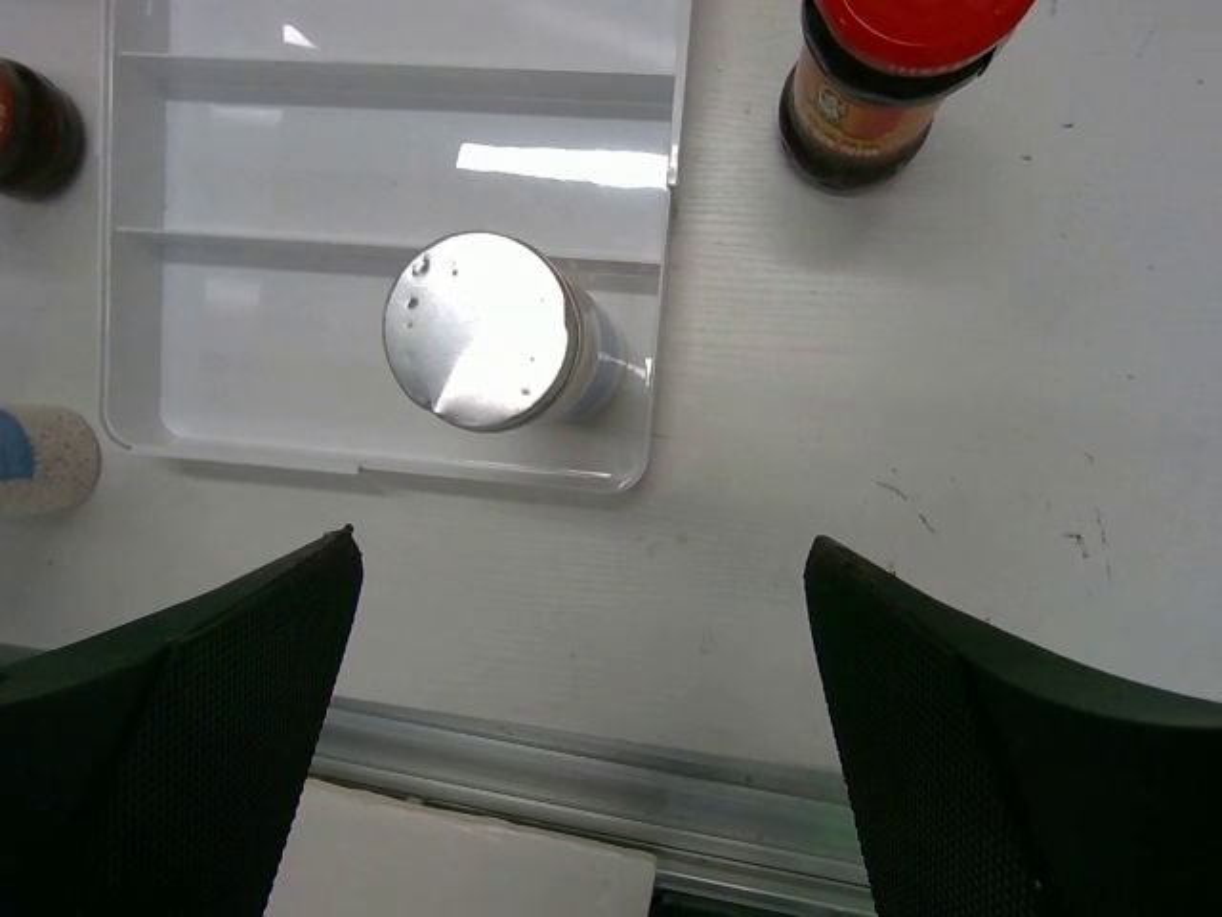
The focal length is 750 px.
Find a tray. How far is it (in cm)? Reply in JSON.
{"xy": [298, 142], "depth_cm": 37.2}
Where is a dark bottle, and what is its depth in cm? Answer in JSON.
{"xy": [41, 119], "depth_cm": 36.8}
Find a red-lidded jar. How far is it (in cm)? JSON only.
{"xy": [881, 62], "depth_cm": 22.2}
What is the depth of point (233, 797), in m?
0.102
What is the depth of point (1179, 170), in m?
0.328
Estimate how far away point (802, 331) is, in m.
0.355
